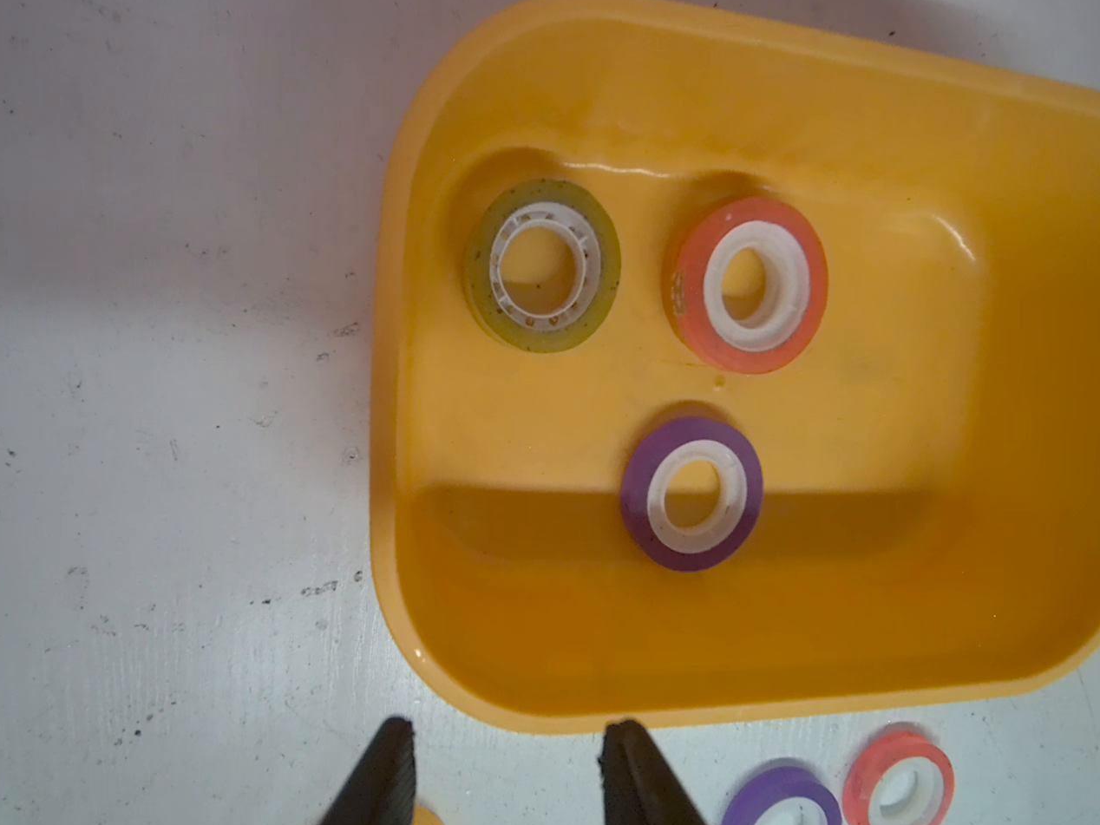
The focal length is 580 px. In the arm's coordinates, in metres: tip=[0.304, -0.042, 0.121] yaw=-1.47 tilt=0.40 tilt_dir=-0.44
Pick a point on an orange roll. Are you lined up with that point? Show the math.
Orange roll: pixel (749, 284)
Going straight down, the gripper lands at: (437, 544)
Offset right in the image ≈ 0.113 m
Offset up in the image ≈ 0.082 m
Image right, in the arm's axes = (cos(yaw), sin(yaw)) = (cos(-1.47), sin(-1.47)) = (0.101, -0.995)
Image up, in the arm's axes = (-sin(yaw), cos(yaw)) = (0.995, 0.101)
Move = offset right · image right + offset up · image up = 0.113 · (0.101, -0.995) + 0.082 · (0.995, 0.101) = (0.093, -0.104) m
New position = tip + move = (0.304, -0.042) + (0.093, -0.104) = (0.397, -0.146) m
Distance to move = √(0.093² + (-0.104)²) = 0.140 m
Lined up (within 0.02 m)? 0.140 ≥ 0.02, so no
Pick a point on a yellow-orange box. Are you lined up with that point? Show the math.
Yellow-orange box: pixel (934, 453)
Going straight down, the gripper lands at: (437, 544)
Offset right in the image ≈ 0.205 m
Offset up in the image ≈ 0.020 m
Image right, in the arm's axes = (cos(yaw), sin(yaw)) = (cos(-1.47), sin(-1.47)) = (0.101, -0.995)
Image up, in the arm's axes = (-sin(yaw), cos(yaw)) = (0.995, 0.101)
Move = offset right · image right + offset up · image up = 0.205 · (0.101, -0.995) + 0.020 · (0.995, 0.101) = (0.041, -0.202) m
New position = tip + move = (0.304, -0.042) + (0.041, -0.202) = (0.345, -0.244) m
Distance to move = √(0.041² + (-0.202)²) = 0.206 m
Lined up (within 0.02 m)? 0.206 ≥ 0.02, so no
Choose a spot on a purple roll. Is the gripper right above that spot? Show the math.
Purple roll: pixel (691, 494)
Going straight down, the gripper lands at: (437, 544)
Offset right in the image ≈ 0.096 m
Offset up in the image ≈ 0.010 m
Image right, in the arm's axes = (cos(yaw), sin(yaw)) = (cos(-1.47), sin(-1.47)) = (0.101, -0.995)
Image up, in the arm's axes = (-sin(yaw), cos(yaw)) = (0.995, 0.101)
Move = offset right · image right + offset up · image up = 0.096 · (0.101, -0.995) + 0.010 · (0.995, 0.101) = (0.020, -0.095) m
New position = tip + move = (0.304, -0.042) + (0.020, -0.095) = (0.324, -0.137) m
Distance to move = √(0.020² + (-0.095)²) = 0.097 m
Lined up (within 0.02 m)? 0.097 ≥ 0.02, so no
